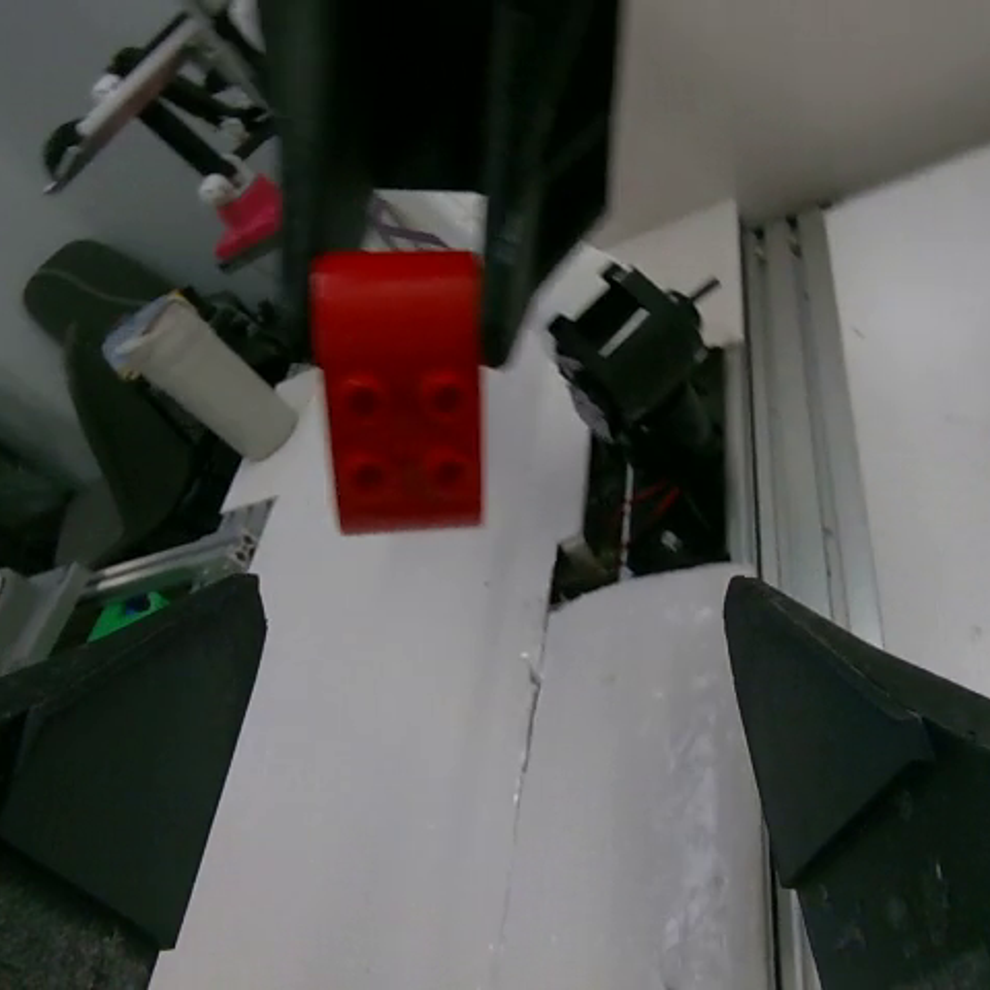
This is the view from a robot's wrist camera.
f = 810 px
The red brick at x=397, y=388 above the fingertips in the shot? Yes.
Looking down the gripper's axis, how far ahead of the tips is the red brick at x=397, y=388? ~3.7 cm.
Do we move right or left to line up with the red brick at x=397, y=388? Left.
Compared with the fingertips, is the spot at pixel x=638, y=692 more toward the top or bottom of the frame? Bottom.
